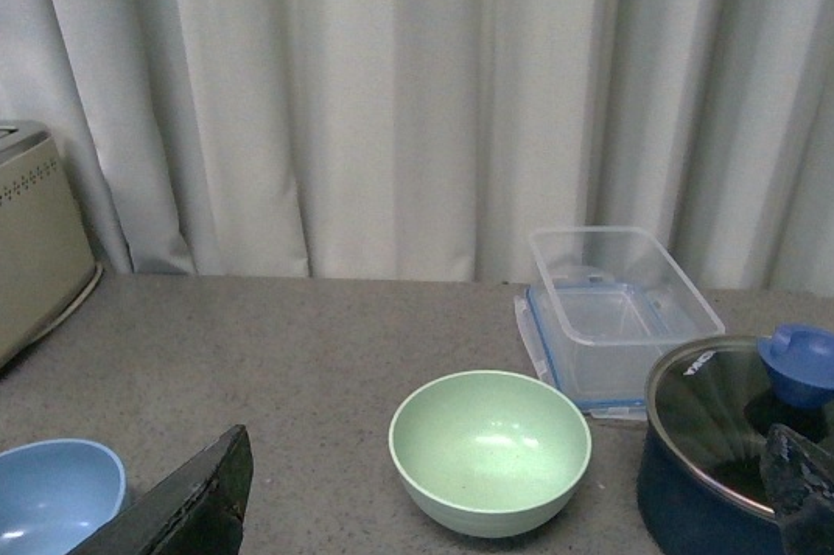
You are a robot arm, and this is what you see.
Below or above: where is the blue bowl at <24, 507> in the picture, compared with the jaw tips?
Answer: The blue bowl at <24, 507> appears below the jaw tips in the picture.
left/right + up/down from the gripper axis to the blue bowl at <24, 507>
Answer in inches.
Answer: The gripper should go 11.1 in to the left and 9.7 in down.
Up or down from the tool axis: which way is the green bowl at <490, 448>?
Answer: It's down.
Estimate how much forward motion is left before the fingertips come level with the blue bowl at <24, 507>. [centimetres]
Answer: 20.2 cm in the pointing direction.
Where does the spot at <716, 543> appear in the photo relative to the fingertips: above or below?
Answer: In the photo, the spot at <716, 543> is below the fingertips.
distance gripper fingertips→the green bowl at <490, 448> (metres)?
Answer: The gap is 0.372 m.
